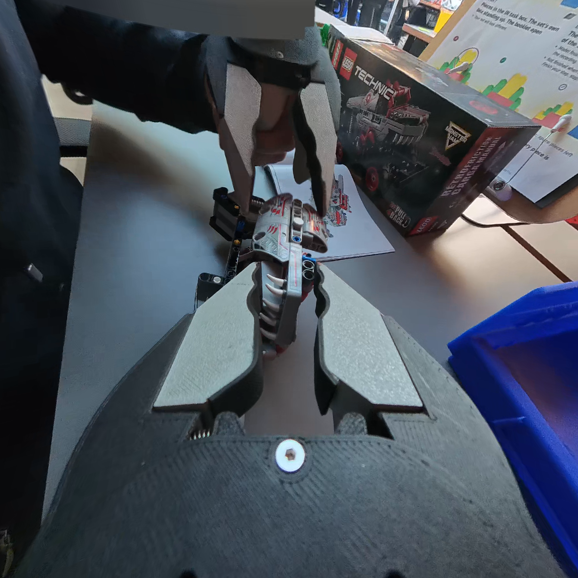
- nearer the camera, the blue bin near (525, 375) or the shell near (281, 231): the shell
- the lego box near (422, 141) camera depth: 28 cm
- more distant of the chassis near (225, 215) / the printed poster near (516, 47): the printed poster
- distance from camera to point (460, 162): 25 cm
